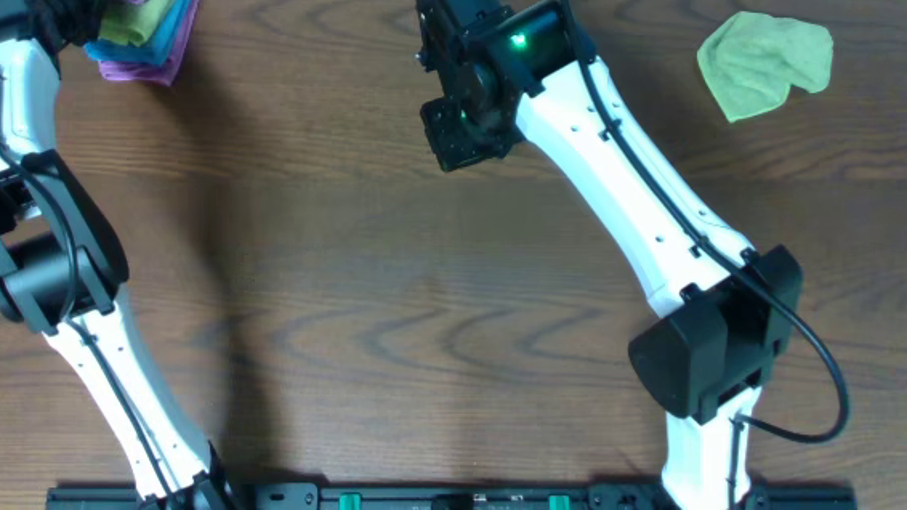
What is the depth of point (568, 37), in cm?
51.3
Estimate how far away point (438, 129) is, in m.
0.681
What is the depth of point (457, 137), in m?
0.683
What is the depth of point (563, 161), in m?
0.521
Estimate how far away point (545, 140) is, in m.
0.521
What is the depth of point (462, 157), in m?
0.680
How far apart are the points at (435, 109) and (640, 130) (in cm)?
24.0
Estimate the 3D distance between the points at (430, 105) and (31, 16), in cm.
38.4
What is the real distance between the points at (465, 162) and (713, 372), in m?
0.304
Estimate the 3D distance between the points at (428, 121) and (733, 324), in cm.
32.1
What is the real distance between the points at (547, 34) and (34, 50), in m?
0.467
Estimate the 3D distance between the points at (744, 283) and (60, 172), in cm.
50.5
